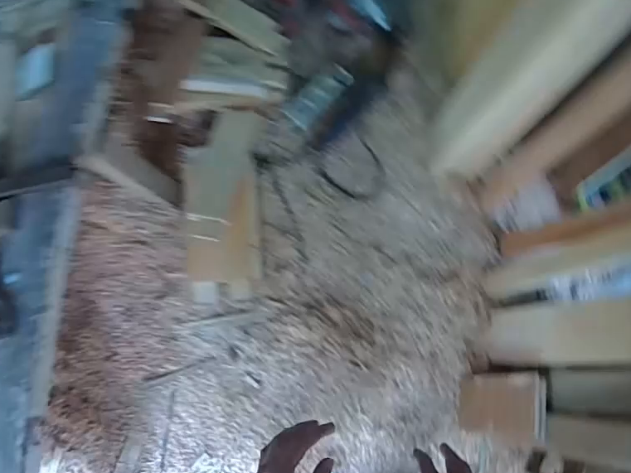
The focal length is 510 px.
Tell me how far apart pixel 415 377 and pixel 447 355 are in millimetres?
91

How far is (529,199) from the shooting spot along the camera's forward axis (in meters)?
1.18

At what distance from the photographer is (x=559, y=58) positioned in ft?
2.24

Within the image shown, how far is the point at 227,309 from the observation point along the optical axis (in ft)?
4.41

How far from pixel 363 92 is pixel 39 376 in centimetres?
104.9

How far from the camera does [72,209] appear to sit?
2.815 feet

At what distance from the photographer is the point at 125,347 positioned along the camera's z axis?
1278mm

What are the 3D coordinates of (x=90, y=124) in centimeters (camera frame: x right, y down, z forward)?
(-42.5, -21.6, 89.0)

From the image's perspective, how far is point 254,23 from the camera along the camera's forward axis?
1.42 meters

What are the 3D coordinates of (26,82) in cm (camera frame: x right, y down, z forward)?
(-61.6, -33.8, 93.5)

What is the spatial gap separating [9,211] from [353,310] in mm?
817

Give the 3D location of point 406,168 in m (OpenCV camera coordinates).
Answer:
(0.233, -0.175, 1.287)

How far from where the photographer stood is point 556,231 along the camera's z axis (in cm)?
116.2

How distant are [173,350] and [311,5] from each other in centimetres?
106.0

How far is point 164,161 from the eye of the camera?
1.34 m

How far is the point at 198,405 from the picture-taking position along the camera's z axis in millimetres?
1290
